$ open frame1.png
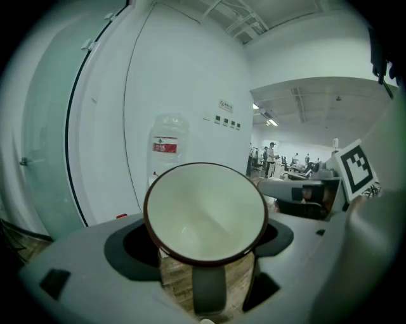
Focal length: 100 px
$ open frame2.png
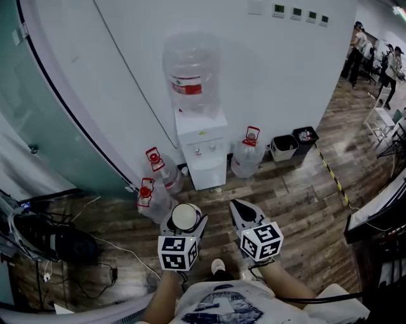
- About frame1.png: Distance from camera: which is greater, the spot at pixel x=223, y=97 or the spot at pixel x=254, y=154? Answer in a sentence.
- Between the spot at pixel x=223, y=97 and the spot at pixel x=254, y=154, the object deeper in the scene is the spot at pixel x=254, y=154.
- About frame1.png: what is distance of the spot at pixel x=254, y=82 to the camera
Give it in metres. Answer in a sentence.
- The camera depth at the spot at pixel x=254, y=82 is 1.22 m.
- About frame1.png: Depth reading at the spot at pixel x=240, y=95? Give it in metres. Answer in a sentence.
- The camera is separated from the spot at pixel x=240, y=95 by 1.21 m.
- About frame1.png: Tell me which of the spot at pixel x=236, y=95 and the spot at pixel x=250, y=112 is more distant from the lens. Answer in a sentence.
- Between the spot at pixel x=236, y=95 and the spot at pixel x=250, y=112, the greater distance from the camera belongs to the spot at pixel x=250, y=112.
